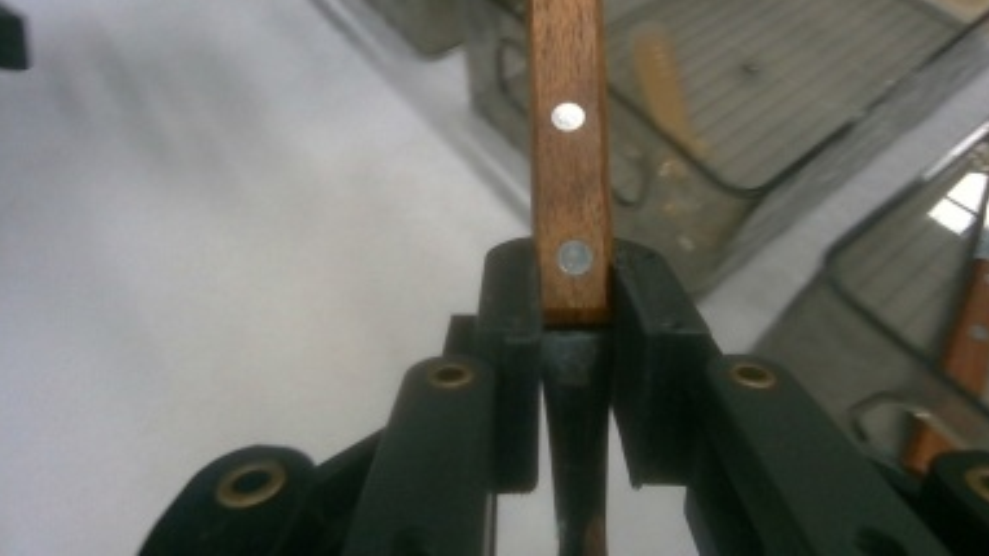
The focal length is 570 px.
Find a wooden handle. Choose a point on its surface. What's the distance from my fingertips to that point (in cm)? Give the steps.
Where the fingertips would meet: at (564, 278), depth ~ 11.2 cm
Wooden handle: at (570, 215), depth ~ 9.3 cm
Forward = object depth - fingertip depth = 9.3 - 11.2 = -1.9 cm
Right of the fingertips ~ 0.0 cm
Down from the fingertips ~ -1.1 cm
Distance = sqrt(forward**2 + right**2 + down**2) = sqrt((-1.9)**2 + 0.0**2 + (-1.1)**2) = 2.2 cm
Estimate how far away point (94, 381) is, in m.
0.21
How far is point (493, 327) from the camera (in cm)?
7.6
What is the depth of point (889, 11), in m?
0.32
